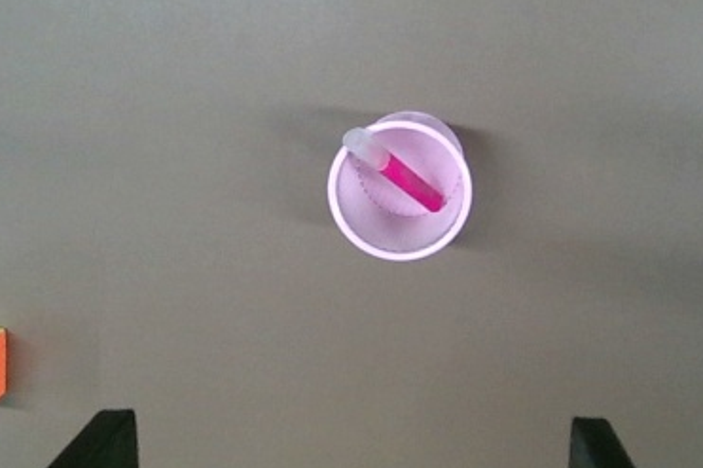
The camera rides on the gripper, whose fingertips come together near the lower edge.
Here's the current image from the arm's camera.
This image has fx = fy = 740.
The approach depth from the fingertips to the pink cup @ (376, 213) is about 38.2 cm.
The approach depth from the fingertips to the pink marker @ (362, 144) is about 28.8 cm.
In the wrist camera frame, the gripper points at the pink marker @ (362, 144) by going up.
